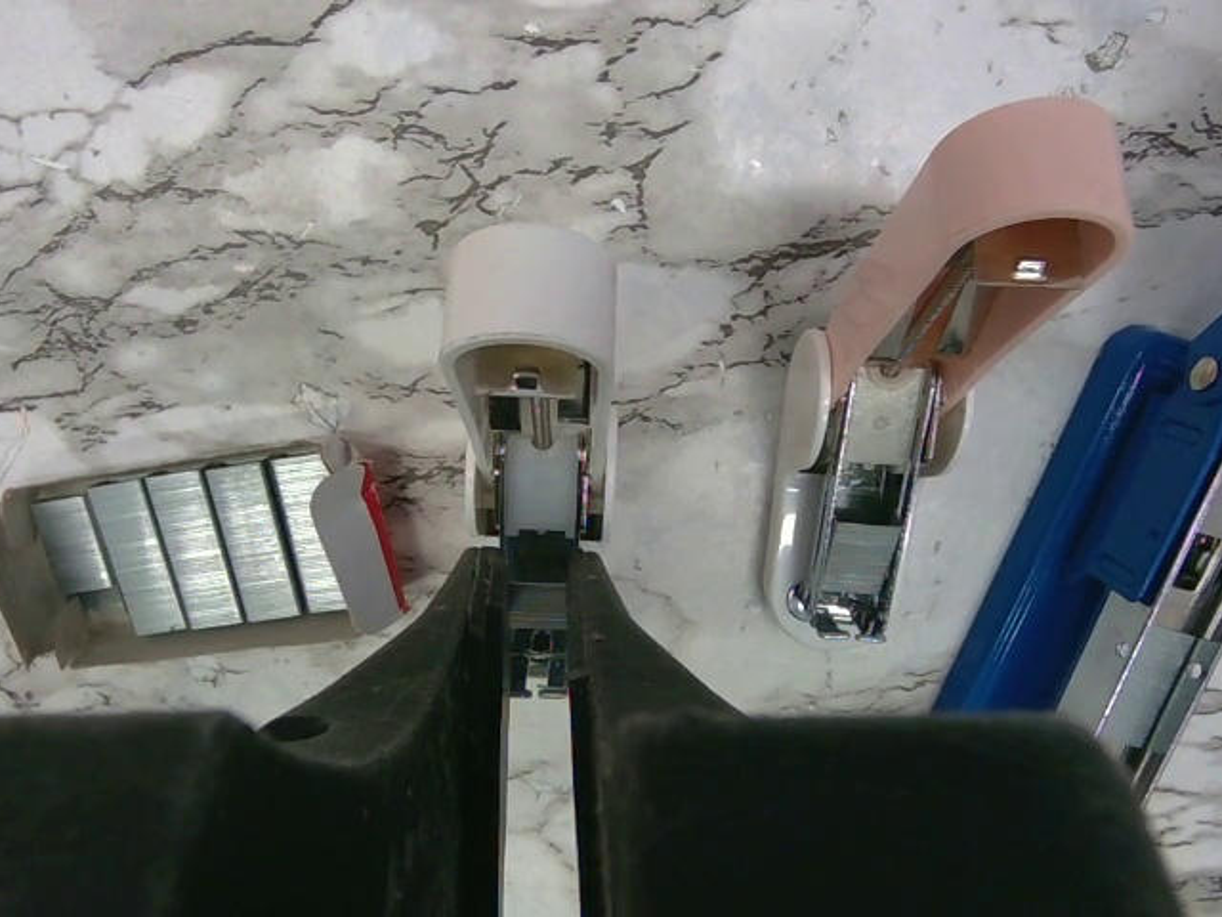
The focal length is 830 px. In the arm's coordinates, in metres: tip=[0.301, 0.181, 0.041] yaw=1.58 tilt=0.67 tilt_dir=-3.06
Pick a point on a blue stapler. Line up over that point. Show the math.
Blue stapler: at (1209, 415)
Where the gripper would land: (553, 525)
Offset right in the image ~ 0.114 m
Offset up in the image ~ 0.028 m
Image right, in the arm's axes = (cos(yaw), sin(yaw)) = (cos(1.58), sin(1.58)) = (-0.009, 1.000)
Image up, in the arm's axes = (-sin(yaw), cos(yaw)) = (-1.000, -0.009)
Move = offset right * image right + offset up * image up = 0.114 * (-0.009, 1.000) + 0.028 * (-1.000, -0.009) = (-0.029, 0.114) m
Goal = tip + move = (0.301, 0.181) + (-0.029, 0.114) = (0.272, 0.295) m
Length of the move = sqrt((-0.029)**2 + 0.114**2) = 0.118 m
Already lined up (within 0.02 m)? 0.118 >= 0.02, so no
